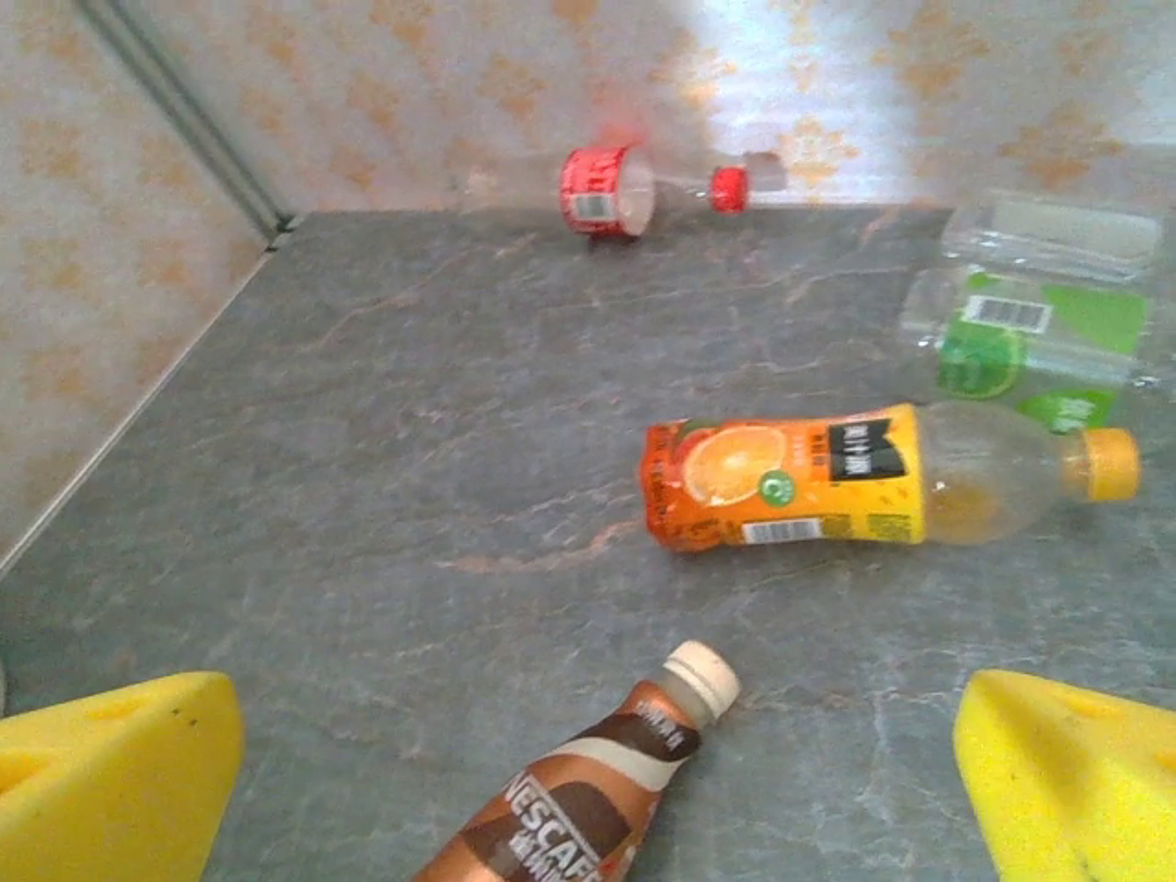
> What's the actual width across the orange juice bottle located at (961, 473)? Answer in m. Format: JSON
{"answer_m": 0.058}
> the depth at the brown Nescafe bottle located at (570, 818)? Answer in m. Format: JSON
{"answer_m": 0.261}
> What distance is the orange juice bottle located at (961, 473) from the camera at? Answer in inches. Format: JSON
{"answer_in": 11.6}
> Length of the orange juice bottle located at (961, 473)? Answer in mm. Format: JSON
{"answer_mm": 203}
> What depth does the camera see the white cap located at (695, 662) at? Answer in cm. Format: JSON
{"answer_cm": 30.4}
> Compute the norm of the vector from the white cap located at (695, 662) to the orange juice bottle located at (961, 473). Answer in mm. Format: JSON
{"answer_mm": 136}
